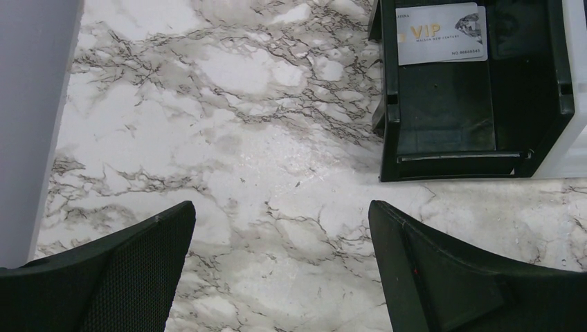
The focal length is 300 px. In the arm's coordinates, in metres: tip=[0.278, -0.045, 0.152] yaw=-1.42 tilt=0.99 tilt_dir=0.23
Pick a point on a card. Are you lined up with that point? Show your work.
Card: at (439, 34)
Where the gripper would land if lowered vertically: (305, 205)
Gap right in the picture: about 0.128 m
Gap up in the picture: about 0.160 m
Picture right, in the arm's axes = (cos(yaw), sin(yaw)) = (cos(-1.42), sin(-1.42)) = (0.150, -0.989)
Picture up, in the arm's axes = (-sin(yaw), cos(yaw)) = (0.989, 0.150)
Move = gap right * picture right + gap up * picture up = 0.128 * (0.150, -0.989) + 0.160 * (0.989, 0.150) = (0.177, -0.103) m
Goal = tip + move = (0.278, -0.045) + (0.177, -0.103) = (0.455, -0.148) m
Distance to move = sqrt(0.177^2 + (-0.103)^2) = 0.205 m
Lined up (within 0.02 m)? 0.205 >= 0.02, so no
